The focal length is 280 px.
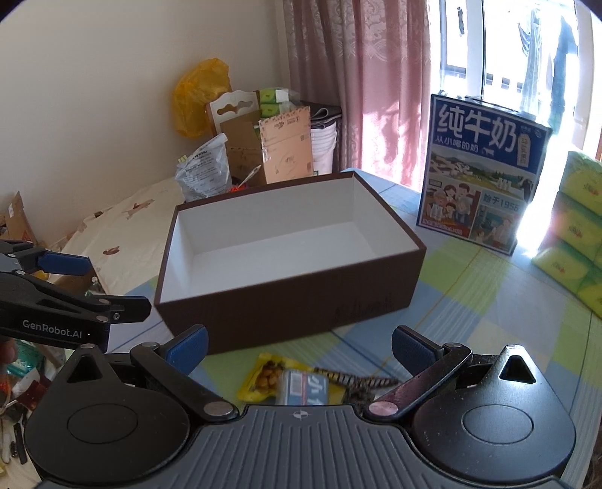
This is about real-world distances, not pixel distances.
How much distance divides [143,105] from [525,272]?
188.0 centimetres

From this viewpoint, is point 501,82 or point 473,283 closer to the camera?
point 473,283

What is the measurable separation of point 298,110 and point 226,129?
1.211 ft

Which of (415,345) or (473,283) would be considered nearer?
(415,345)

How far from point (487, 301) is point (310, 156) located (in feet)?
4.300

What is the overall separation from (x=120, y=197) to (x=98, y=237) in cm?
41.1

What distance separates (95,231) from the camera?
1.227 metres

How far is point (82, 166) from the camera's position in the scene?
1204 mm

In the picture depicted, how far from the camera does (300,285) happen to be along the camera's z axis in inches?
12.50

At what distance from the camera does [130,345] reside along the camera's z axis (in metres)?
0.378

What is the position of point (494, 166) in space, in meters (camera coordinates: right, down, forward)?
(0.340, -0.165, 0.389)

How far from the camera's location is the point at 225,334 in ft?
1.136

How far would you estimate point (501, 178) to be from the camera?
0.393 m

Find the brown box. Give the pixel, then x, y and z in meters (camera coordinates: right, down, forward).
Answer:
(285, 312), at (-0.019, 0.064, 0.343)

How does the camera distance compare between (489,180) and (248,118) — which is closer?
(489,180)

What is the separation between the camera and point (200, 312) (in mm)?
309

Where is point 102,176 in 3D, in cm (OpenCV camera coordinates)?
(-119.1, -50.1, 132.6)

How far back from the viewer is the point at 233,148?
1.256 m
